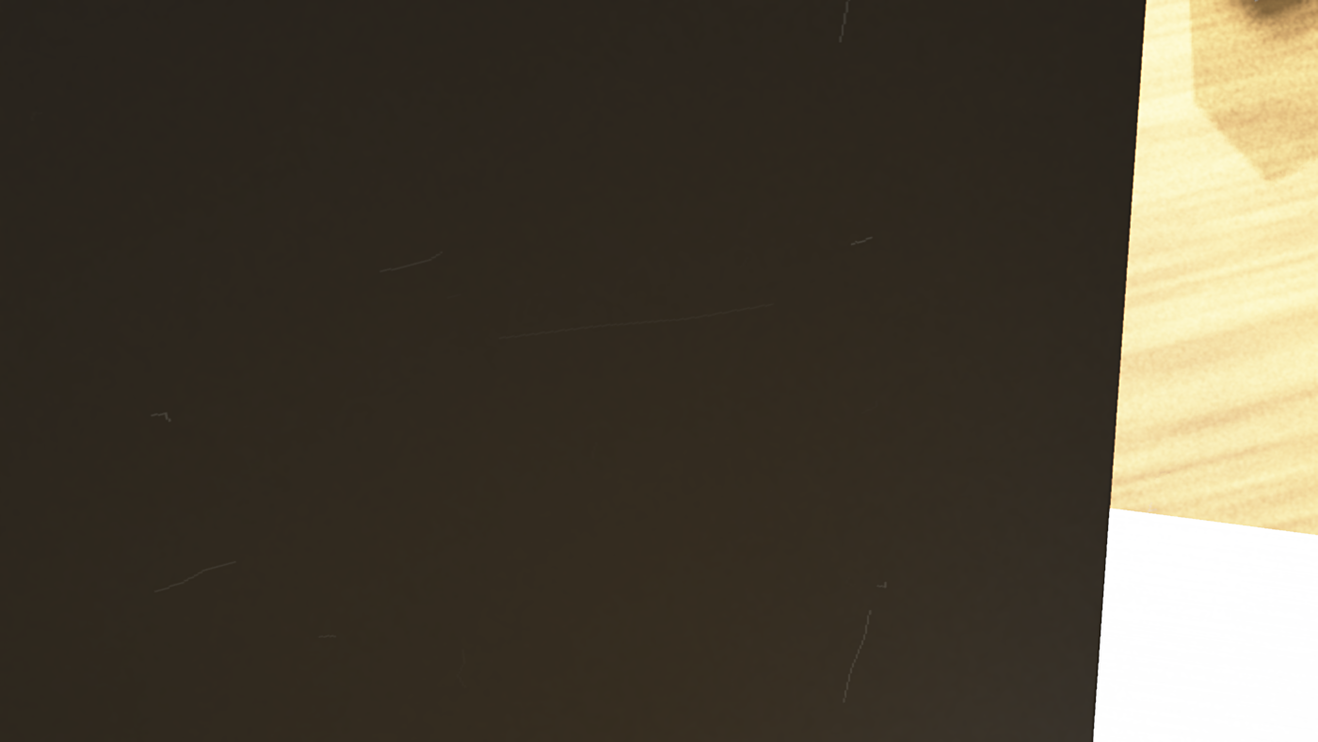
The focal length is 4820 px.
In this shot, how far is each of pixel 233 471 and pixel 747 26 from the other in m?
0.094

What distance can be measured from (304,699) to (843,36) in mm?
137

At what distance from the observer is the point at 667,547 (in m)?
0.674

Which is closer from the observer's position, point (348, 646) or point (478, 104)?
point (478, 104)

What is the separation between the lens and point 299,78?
1.883 feet

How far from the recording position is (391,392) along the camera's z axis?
24.68 inches

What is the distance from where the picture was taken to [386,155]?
0.590m

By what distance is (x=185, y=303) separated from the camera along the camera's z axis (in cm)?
60.0

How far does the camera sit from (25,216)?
57.8 cm

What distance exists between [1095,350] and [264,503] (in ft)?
0.389

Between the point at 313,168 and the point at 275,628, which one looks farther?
the point at 275,628

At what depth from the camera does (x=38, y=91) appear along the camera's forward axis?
22.12 inches

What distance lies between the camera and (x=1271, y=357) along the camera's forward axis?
1003 millimetres

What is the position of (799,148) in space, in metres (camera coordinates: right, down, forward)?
(0.018, -0.028, 0.613)

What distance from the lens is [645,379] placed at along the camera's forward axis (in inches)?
25.27

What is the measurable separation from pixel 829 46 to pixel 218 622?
12.3 centimetres

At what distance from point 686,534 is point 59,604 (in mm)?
90

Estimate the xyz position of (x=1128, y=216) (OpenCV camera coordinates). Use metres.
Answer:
(0.063, -0.021, 0.646)

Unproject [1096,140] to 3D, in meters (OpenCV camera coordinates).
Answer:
(0.057, -0.030, 0.631)

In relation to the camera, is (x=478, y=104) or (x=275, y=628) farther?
(x=275, y=628)

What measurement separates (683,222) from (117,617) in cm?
9.6
